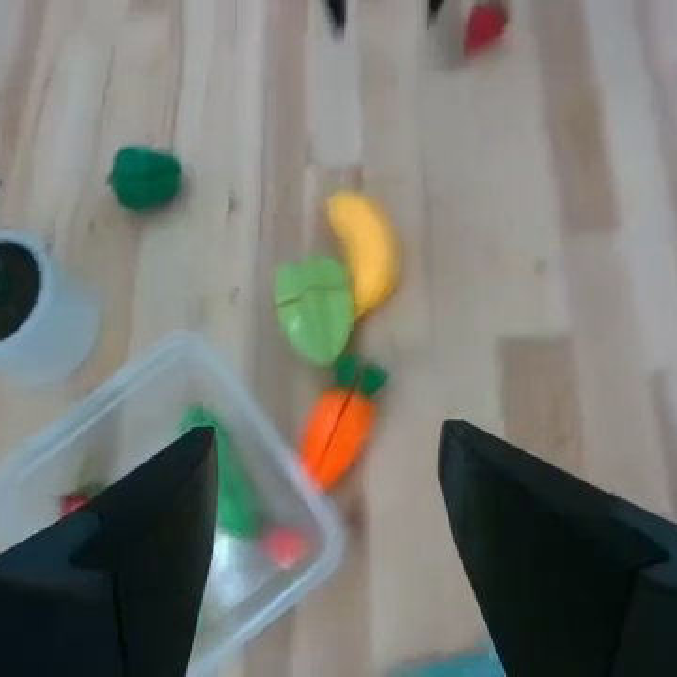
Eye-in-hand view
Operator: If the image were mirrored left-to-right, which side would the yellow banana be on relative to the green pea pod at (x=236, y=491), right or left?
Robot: left
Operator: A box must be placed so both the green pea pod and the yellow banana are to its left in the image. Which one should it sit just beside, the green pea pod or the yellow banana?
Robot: the yellow banana
